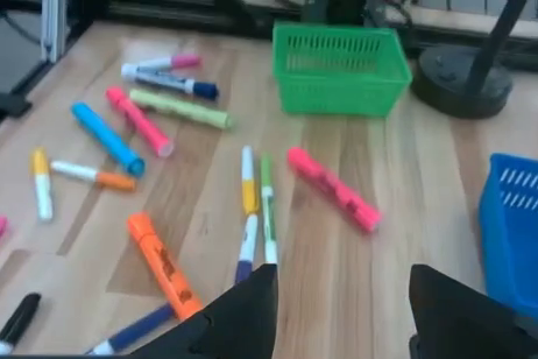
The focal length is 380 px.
If the red marker at (305, 167) had been mistakenly moved to exactly where the blue-capped marker at (122, 153) is, which way would it need to go back in the image, right or left? Format: JSON
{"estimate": "right"}
When the blue-capped marker at (122, 153) is pulled away from the green marker at (267, 190), which side of the blue-capped marker at (122, 153) goes last, right or left? Format: JSON
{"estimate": "right"}
Scanning the image from right to left, would you reach the green marker at (267, 190) before or after the gripper? Format: JSON
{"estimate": "after"}
